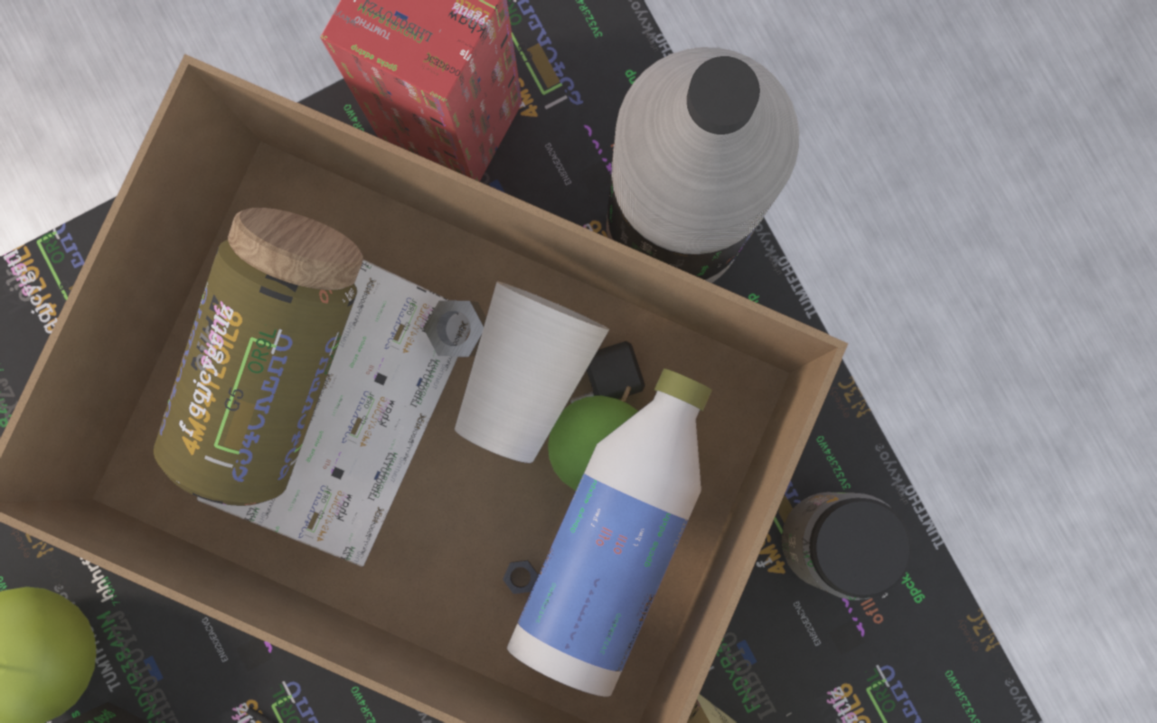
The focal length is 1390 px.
Prompt: In the actual world, the plug @ (614, 372) is how far from the nut @ (439, 327)?
Response: 0.124 m

Prompt: From the box @ (430, 74), how far is the surface at (836, 520)?
Response: 0.327 m

Prompt: Which of the two, the box @ (430, 74) or the nut @ (439, 327), is further from the camera?
Response: The nut

Prompt: Say the depth of the surface at (204, 329).
Response: 0.705 m

Prompt: Estimate how far from the lens the plug @ (614, 372) is.
Response: 0.871 m

Prompt: How far off is the surface at (204, 329) from the surface at (387, 95)?
Response: 0.161 m

Prompt: How far is the surface at (566, 593) from where the picture was taken?
Response: 0.759 m

